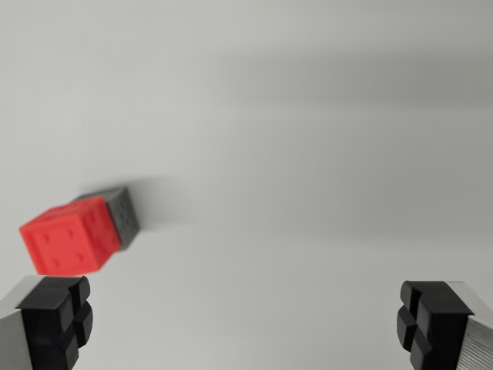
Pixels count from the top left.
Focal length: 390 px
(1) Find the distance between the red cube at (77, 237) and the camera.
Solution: The red cube at (77, 237) sits about 33.4 cm away.
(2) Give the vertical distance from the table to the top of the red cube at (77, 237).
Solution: It reaches 10.5 cm.
